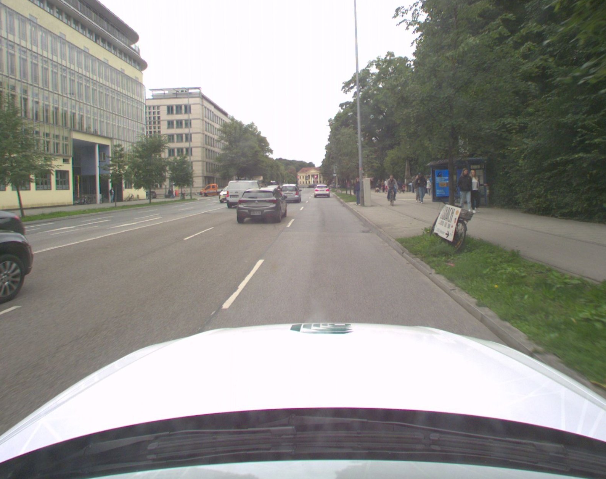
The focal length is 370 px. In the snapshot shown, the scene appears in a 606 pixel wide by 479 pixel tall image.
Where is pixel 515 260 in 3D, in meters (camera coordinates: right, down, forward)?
(3.55, 0.34, 6.20)

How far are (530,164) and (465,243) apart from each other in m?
7.76

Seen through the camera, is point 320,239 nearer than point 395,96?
No

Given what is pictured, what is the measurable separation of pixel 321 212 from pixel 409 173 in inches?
1213

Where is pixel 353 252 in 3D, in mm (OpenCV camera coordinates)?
(1129, 257, 8340)

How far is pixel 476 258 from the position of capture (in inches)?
252

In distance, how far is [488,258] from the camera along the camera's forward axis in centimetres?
634

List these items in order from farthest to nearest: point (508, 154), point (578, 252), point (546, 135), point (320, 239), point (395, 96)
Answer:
point (508, 154)
point (546, 135)
point (320, 239)
point (395, 96)
point (578, 252)

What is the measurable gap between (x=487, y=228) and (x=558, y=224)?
1931mm

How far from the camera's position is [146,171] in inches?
1389

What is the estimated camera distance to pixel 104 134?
43.5m

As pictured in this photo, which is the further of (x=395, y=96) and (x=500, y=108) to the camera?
(x=395, y=96)

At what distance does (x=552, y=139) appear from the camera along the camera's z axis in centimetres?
1146

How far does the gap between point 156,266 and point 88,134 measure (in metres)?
41.0

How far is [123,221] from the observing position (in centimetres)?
1761

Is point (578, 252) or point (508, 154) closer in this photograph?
point (578, 252)

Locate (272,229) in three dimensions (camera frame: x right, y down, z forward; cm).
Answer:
(-102, -34, 1246)

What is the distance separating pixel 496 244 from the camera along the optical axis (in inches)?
287

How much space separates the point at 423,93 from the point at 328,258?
12.4 feet

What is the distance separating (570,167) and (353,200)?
1701 cm

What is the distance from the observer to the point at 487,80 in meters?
6.79

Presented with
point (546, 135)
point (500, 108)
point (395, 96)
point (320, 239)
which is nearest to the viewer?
point (500, 108)

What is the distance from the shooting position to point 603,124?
381 inches
